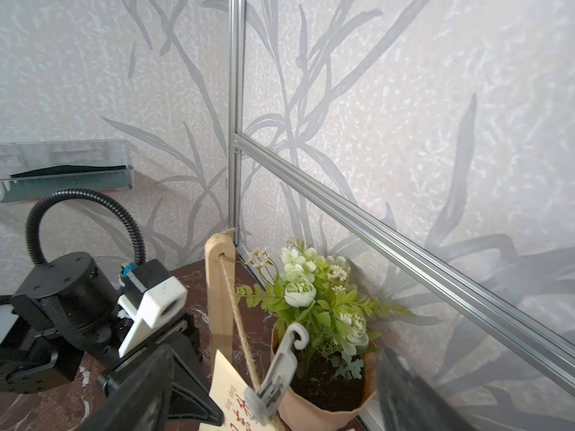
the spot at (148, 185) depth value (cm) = 67.7
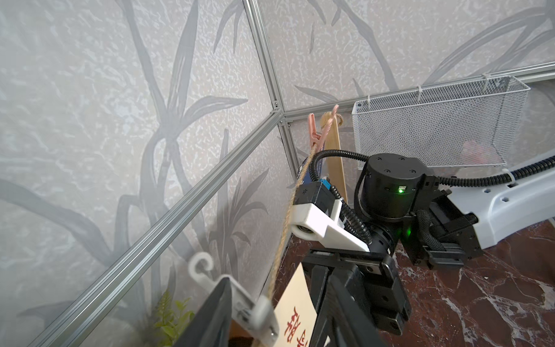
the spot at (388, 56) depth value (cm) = 56.5
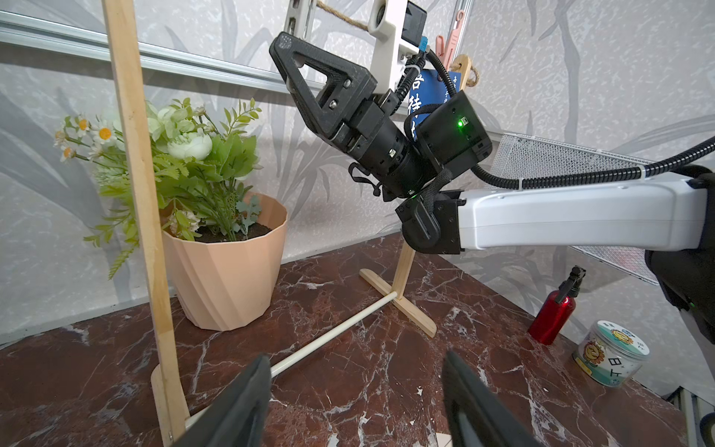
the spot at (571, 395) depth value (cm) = 45.4
